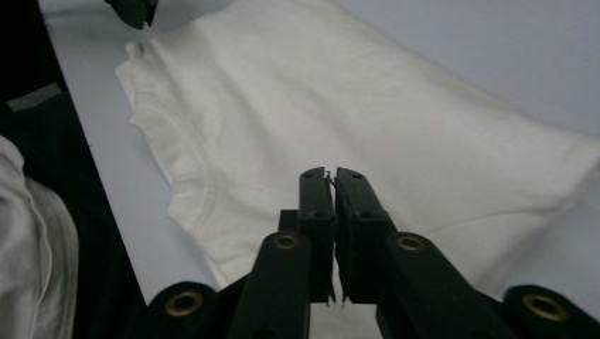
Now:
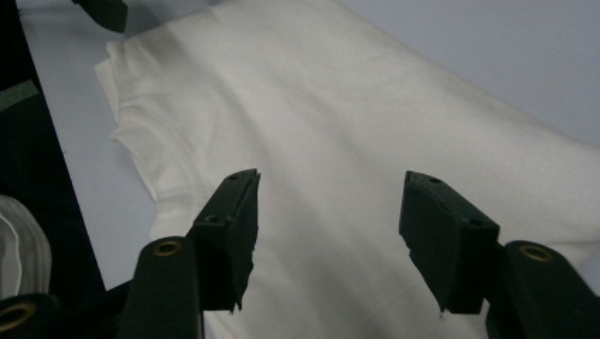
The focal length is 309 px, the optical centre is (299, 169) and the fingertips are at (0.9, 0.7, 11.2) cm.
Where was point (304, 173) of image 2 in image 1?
[302, 157]
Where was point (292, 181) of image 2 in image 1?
[291, 165]
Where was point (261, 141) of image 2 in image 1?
[264, 131]
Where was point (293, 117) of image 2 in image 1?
[293, 109]
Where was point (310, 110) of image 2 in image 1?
[308, 102]
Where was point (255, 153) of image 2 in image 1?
[259, 141]
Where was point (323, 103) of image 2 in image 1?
[319, 96]
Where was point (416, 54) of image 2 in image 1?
[405, 49]
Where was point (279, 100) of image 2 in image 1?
[280, 94]
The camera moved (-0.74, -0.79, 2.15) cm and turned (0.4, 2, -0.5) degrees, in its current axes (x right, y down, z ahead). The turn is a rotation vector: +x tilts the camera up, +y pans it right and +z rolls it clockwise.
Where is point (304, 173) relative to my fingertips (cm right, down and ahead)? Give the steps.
In image 1: (302, 157)
Lens distortion: small
With the camera's turn undone = (302, 157) rotated by (-0.4, -2, 0.5) degrees = (291, 159)
Parallax in y = 159 − 173 = -14 px
Pixels from centre = 159 − 169 = -10 px
Depth = (focal length × move down − pixels from centre × move ahead) ÷ parallax = (309 × (-0.79) − (-10) × 2.15) ÷ (-14) = (-244.11 − (-21.5)) ÷ (-14) = -222.61 ÷ (-14) = 15.9 cm
Right of the camera = (x − centre x) × depth ÷ focal length = (304 − 299) × 15.9 ÷ 309 = 0.3 cm
Down from the camera = (y − centre y) × depth ÷ focal length = (173 − 169) × 15.9 ÷ 309 = 0.2 cm
Offset = (right, down, depth) − fingertips = (0.3, 0.2, 15.9) − (0.9, 0.7, 11.2) = (-0.6, -0.5, 4.7) cm
Would closing now pinch that exact spot? no
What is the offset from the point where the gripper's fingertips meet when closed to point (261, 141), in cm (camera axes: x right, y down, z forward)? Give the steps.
In image 1: (264, 131)
Lens distortion: small
With the camera's turn undone = (264, 131) rotated by (-0.4, -2, 0.5) degrees = (253, 133)
Parallax in x = 253 − 261 = -8 px, too small to triangulate
Depth ≈ 17.7 cm
Right of the camera = (x − centre x) × depth ÷ focal length = (261 − 299) × 17.7 ÷ 309 = -2.2 cm
Down from the camera = (y − centre y) × depth ÷ focal length = (141 − 169) × 17.7 ÷ 309 = -1.6 cm
Offset = (right, down, depth) − fingertips = (-2.2, -1.6, 17.7) − (0.9, 0.7, 11.2) = (-3.1, -2.3, 6.5) cm
Would closing now pinch that exact spot? no
